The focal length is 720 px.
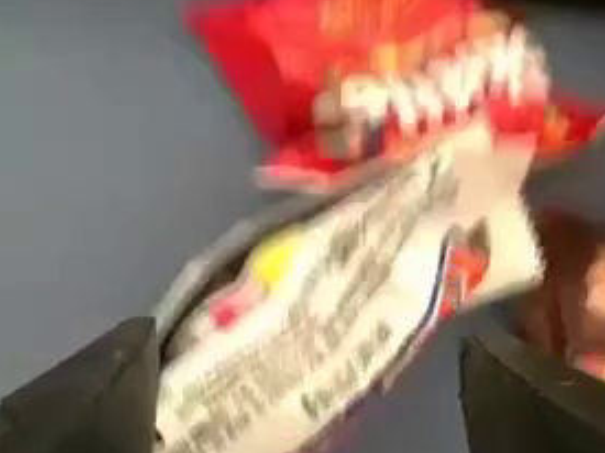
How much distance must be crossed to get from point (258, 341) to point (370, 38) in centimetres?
6.8

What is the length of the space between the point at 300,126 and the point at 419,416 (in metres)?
0.065

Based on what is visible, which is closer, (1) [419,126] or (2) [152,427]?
(2) [152,427]

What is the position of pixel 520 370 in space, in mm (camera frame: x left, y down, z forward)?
(-26, 18, 89)

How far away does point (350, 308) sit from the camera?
0.129 metres

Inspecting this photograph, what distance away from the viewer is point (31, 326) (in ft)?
0.496

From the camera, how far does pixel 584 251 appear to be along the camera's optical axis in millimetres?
144

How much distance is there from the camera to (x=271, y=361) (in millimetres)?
129

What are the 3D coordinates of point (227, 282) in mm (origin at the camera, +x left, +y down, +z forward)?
(15, 11, 137)

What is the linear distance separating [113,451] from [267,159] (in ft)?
0.306

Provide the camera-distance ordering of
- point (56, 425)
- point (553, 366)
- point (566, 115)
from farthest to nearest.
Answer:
point (566, 115) > point (553, 366) > point (56, 425)

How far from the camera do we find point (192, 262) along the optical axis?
155 millimetres

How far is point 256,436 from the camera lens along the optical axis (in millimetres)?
126

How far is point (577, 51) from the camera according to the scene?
169mm

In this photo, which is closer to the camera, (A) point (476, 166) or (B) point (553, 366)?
(B) point (553, 366)

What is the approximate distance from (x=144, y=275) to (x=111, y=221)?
0.015m

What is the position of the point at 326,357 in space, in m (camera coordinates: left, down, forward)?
(-0.004, 0.023, 0.127)

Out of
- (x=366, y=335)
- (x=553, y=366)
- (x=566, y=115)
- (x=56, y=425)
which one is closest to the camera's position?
(x=56, y=425)

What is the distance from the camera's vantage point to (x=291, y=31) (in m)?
0.157

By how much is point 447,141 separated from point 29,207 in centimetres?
9.2

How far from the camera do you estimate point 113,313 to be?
6.00 inches

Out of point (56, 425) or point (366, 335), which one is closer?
point (56, 425)

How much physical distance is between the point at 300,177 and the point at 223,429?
5.0 centimetres
